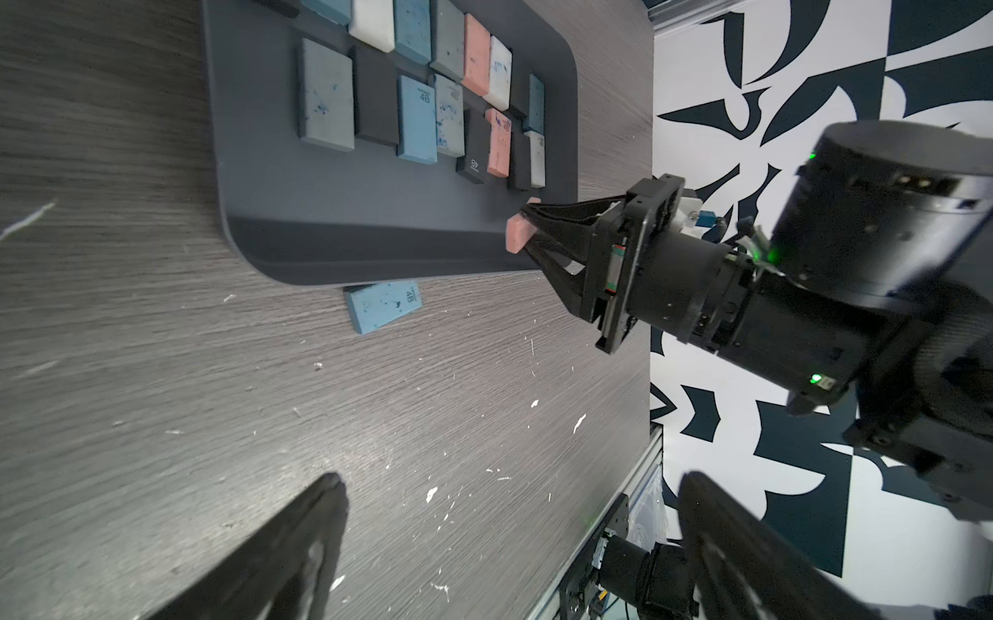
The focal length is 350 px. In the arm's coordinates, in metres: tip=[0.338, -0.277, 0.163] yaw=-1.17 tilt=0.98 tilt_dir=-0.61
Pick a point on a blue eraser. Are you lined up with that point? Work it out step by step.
Blue eraser: at (377, 302)
Going straight down, the gripper lands at: (292, 398)
Error right in the image ≈ 0.042 m
Error up in the image ≈ 0.047 m
Image right, in the arm's axes = (cos(yaw), sin(yaw)) = (cos(-1.17), sin(-1.17)) = (0.390, -0.921)
Image up, in the arm's axes = (-sin(yaw), cos(yaw)) = (0.921, 0.390)
Move = error right × image right + error up × image up = 0.042 × (0.390, -0.921) + 0.047 × (0.921, 0.390) = (0.060, -0.020) m
Target = tip + move = (0.338, -0.277) + (0.060, -0.020) = (0.398, -0.297) m
Distance to move = √(0.060² + (-0.020)²) = 0.063 m
Lined up (within 0.02 m)? 0.063 ≥ 0.02, so no
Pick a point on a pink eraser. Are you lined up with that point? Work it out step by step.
Pink eraser: at (498, 169)
Going straight down, the gripper lands at: (292, 398)
Error right in the image ≈ 0.146 m
Error up in the image ≈ 0.148 m
Image right, in the arm's axes = (cos(yaw), sin(yaw)) = (cos(-1.17), sin(-1.17)) = (0.390, -0.921)
Image up, in the arm's axes = (-sin(yaw), cos(yaw)) = (0.921, 0.390)
Move = error right × image right + error up × image up = 0.146 × (0.390, -0.921) + 0.148 × (0.921, 0.390) = (0.193, -0.077) m
Target = tip + move = (0.338, -0.277) + (0.193, -0.077) = (0.531, -0.354) m
Distance to move = √(0.193² + (-0.077)²) = 0.208 m
Lined up (within 0.02 m)? 0.208 ≥ 0.02, so no
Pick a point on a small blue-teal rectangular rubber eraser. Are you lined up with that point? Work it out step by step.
Small blue-teal rectangular rubber eraser: at (419, 130)
Going straight down, the gripper lands at: (292, 398)
Error right in the image ≈ 0.067 m
Error up in the image ≈ 0.150 m
Image right, in the arm's axes = (cos(yaw), sin(yaw)) = (cos(-1.17), sin(-1.17)) = (0.390, -0.921)
Image up, in the arm's axes = (-sin(yaw), cos(yaw)) = (0.921, 0.390)
Move = error right × image right + error up × image up = 0.067 × (0.390, -0.921) + 0.150 × (0.921, 0.390) = (0.164, -0.003) m
Target = tip + move = (0.338, -0.277) + (0.164, -0.003) = (0.502, -0.280) m
Distance to move = √(0.164² + (-0.003)²) = 0.164 m
Lined up (within 0.02 m)? 0.164 ≥ 0.02, so no
